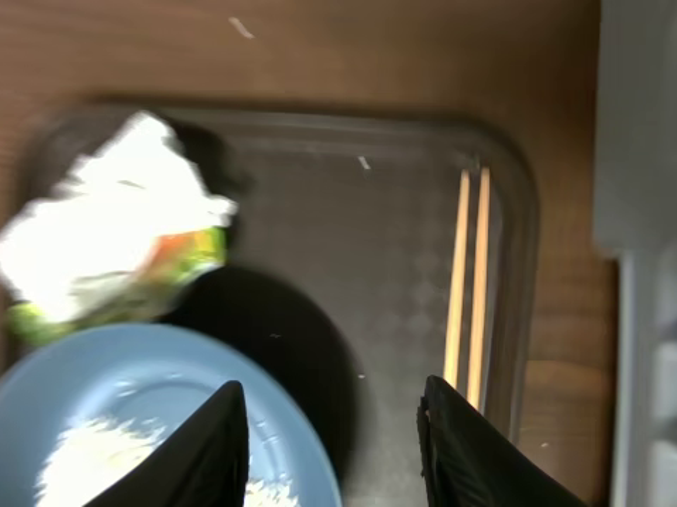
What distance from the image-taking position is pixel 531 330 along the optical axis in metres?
0.25

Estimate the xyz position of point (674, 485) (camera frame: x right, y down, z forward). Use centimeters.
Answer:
(13.6, 9.4, 18.7)

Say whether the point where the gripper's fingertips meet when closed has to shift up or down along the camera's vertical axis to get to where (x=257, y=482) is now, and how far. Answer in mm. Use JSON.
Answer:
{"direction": "down", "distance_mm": 94}

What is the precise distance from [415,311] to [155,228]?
5.71 inches

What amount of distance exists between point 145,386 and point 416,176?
0.20 meters

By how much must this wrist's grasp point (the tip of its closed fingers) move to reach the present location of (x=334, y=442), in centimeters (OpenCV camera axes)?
(0.1, 7.1, 16.0)

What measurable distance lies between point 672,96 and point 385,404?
19.8 cm

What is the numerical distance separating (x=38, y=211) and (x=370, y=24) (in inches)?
8.12

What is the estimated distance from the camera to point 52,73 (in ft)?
0.89

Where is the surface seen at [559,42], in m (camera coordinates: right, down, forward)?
(0.118, -0.113, 0.246)

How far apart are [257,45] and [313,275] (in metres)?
0.14

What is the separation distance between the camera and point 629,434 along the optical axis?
0.21 meters

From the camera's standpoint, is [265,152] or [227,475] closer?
[227,475]

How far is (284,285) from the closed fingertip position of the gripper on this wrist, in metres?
0.17

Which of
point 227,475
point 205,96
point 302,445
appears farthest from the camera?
point 205,96

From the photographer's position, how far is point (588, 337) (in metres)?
0.24

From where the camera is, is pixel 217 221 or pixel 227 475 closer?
pixel 227 475

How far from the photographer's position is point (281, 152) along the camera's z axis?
256mm

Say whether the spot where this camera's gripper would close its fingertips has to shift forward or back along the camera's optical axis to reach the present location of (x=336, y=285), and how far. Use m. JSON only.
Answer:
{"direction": "forward", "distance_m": 0.160}

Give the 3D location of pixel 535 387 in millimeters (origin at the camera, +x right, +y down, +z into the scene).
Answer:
(105, 72, 247)

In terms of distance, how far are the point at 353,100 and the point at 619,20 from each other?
5.56 inches

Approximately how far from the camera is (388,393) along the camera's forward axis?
0.828 ft

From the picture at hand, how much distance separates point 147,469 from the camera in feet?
0.20

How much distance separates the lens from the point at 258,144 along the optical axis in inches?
10.13

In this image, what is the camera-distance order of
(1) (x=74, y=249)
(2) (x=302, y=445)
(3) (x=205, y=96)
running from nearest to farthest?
(2) (x=302, y=445)
(1) (x=74, y=249)
(3) (x=205, y=96)

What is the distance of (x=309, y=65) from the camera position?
25.8cm

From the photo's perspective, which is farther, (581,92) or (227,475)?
(581,92)
